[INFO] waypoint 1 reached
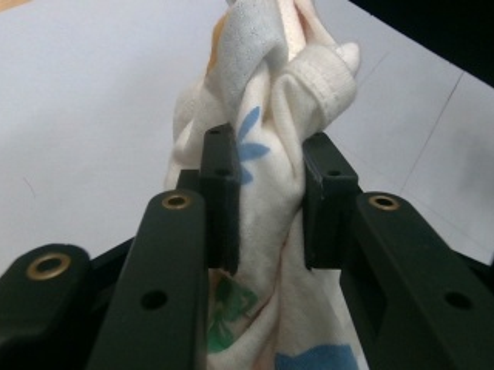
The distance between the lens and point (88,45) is 308 millimetres.
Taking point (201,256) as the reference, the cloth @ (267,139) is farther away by 30 millimetres.
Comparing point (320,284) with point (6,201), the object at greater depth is point (6,201).
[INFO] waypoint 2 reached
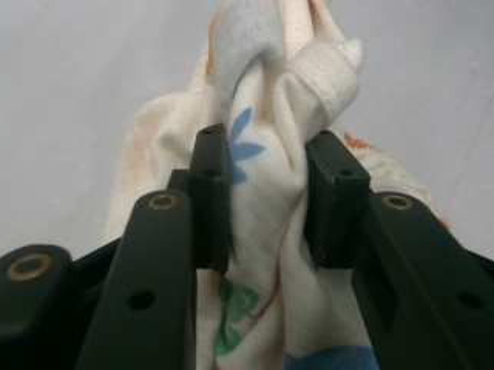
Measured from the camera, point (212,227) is 84 millimetres away.
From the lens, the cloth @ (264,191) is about 88 millimetres away.
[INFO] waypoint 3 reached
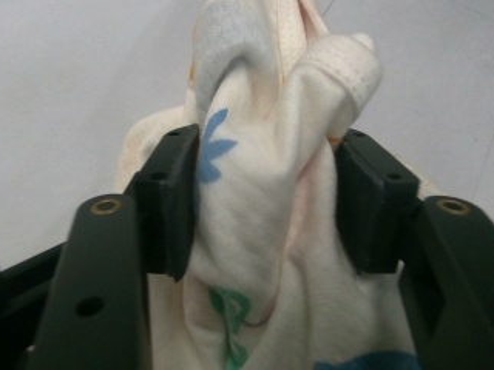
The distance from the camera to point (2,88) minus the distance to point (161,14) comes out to -21 millimetres.
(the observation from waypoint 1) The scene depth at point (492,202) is 339 millimetres.
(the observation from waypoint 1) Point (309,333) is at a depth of 90 millimetres.
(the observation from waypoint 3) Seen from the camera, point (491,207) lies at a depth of 138 millimetres.
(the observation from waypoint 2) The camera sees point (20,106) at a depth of 116 millimetres.
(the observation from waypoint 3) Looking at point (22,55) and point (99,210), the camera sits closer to point (99,210).
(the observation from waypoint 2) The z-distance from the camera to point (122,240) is 66 millimetres.
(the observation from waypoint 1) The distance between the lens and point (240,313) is 94 millimetres.
